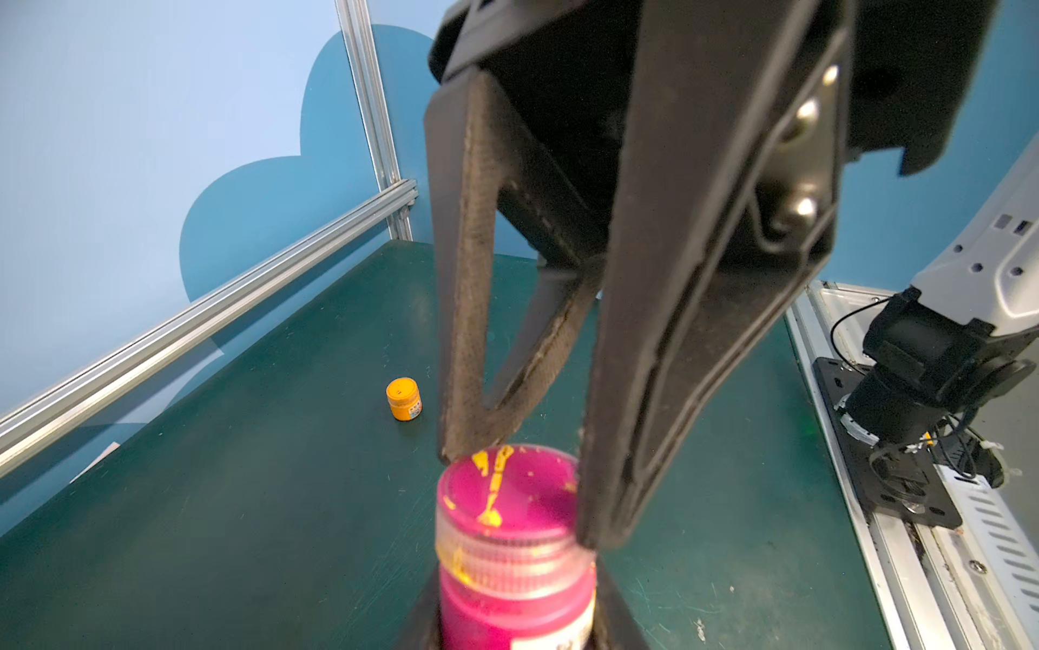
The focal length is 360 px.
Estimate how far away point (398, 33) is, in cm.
55.7
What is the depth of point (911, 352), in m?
0.309
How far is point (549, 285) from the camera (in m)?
0.104
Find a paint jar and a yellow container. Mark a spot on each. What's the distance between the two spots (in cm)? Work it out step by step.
Paint jar: at (517, 570), depth ≈ 6.1 cm
Yellow container: at (402, 391), depth ≈ 38.7 cm
Offset across the image ≈ 11.8 cm
Depth offset = 38.7 − 6.1 = 32.6 cm
Distance = √(offset across the image² + depth offset²) = √(11.8² + 32.6²) = 34.7 cm
